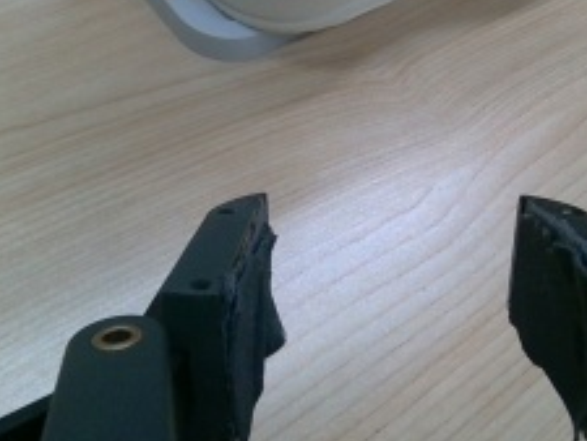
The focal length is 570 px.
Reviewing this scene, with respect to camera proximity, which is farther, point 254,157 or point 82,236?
point 254,157

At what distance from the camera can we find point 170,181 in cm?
19.6

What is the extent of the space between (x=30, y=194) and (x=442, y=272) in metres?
0.138

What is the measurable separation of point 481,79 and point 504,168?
0.146 ft

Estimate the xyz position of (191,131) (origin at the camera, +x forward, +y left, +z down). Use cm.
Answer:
(20.6, 3.6, -3.1)

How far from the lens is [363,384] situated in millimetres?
174

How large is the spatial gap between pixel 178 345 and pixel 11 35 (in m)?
0.182

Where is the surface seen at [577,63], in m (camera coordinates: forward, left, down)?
(0.253, -0.132, -0.073)

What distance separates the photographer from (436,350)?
0.182m

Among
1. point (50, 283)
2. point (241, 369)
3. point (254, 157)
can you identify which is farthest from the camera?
point (254, 157)

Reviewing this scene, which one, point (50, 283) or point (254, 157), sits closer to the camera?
point (50, 283)

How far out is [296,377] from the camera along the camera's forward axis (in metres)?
0.172

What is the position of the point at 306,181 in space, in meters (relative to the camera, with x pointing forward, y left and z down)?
(0.203, -0.005, -0.014)

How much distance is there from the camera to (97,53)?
215mm

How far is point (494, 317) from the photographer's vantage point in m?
0.190

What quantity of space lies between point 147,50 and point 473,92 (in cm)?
13.2

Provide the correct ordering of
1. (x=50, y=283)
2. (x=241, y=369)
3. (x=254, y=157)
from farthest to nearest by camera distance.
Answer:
1. (x=254, y=157)
2. (x=50, y=283)
3. (x=241, y=369)

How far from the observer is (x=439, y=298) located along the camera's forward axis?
0.624 feet

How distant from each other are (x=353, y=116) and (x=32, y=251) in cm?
12.2

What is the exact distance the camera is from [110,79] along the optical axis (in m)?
0.211

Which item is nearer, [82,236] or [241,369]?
[241,369]

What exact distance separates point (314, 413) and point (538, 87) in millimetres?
172

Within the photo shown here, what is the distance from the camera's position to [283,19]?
20.4 centimetres
